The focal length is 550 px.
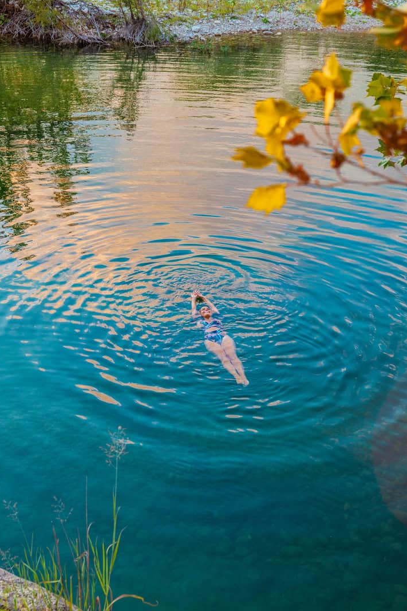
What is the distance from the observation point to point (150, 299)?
8.58 meters

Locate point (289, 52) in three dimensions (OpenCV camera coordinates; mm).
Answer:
(4846, -14270, 31178)

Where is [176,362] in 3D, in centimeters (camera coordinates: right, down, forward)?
(-36, 76, 724)

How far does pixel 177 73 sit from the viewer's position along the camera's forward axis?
26.1 meters

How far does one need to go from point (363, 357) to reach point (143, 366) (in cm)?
293

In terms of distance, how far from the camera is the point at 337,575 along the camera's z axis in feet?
14.9

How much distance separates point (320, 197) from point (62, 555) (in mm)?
10124

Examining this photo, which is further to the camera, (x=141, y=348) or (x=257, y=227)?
(x=257, y=227)

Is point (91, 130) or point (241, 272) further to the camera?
point (91, 130)

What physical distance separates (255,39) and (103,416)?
36.4m

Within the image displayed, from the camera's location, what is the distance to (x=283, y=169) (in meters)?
1.79

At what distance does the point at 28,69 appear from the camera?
2643 centimetres

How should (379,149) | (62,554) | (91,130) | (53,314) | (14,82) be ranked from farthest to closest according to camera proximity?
1. (14,82)
2. (91,130)
3. (53,314)
4. (62,554)
5. (379,149)

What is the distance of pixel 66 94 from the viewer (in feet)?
70.8

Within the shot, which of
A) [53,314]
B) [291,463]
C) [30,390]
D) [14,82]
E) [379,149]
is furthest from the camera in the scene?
[14,82]

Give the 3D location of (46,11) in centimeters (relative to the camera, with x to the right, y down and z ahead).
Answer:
(-951, -1777, 3350)

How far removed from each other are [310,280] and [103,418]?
14.4ft

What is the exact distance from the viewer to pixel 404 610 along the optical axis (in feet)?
14.0

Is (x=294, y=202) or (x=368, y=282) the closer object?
(x=368, y=282)

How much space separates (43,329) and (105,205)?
480cm

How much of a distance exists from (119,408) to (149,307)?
2.25m

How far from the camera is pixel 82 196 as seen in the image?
1239cm

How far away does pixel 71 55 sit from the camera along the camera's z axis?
31183 mm
